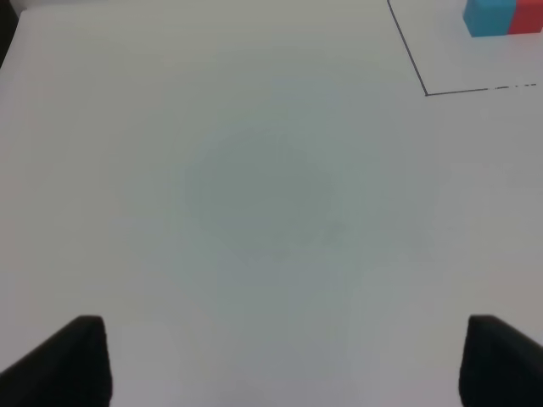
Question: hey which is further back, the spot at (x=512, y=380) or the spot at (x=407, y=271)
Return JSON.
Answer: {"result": "spot at (x=407, y=271)"}

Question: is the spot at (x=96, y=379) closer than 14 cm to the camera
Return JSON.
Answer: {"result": true}

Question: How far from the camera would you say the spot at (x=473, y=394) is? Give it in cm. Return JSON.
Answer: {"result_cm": 11.7}

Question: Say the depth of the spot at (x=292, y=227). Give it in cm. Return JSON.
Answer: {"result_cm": 44.2}

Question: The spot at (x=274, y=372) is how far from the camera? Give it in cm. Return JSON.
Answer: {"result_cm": 36.5}

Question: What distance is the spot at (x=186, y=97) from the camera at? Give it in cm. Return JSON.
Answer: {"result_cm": 54.5}

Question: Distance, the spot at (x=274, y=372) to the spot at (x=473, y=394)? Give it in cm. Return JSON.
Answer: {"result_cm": 26.3}

